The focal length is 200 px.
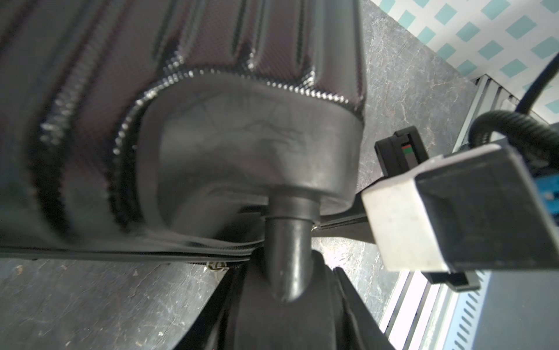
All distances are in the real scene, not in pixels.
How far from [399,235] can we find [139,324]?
0.275m

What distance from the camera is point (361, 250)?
0.930ft

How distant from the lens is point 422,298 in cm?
28.6

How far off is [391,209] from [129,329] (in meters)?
0.282

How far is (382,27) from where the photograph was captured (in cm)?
43.4

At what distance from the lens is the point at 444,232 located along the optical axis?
6.5 cm

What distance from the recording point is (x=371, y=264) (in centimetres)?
28.1

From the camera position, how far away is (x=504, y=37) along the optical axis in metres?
0.404

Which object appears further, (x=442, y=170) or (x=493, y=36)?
(x=493, y=36)

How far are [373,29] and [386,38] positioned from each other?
0.114 feet

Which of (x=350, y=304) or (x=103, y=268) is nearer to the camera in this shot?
(x=350, y=304)

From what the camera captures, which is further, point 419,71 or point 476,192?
point 419,71

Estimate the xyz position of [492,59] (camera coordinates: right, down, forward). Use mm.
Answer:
(473, -234, 436)

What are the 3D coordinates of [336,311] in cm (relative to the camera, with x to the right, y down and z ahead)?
(1.9, 4.5, 6.7)

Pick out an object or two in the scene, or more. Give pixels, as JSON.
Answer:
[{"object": "wheel caster", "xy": [287, 230]}]

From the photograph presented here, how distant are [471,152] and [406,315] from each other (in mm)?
309

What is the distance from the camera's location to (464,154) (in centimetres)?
6.5

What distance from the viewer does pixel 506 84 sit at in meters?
0.448
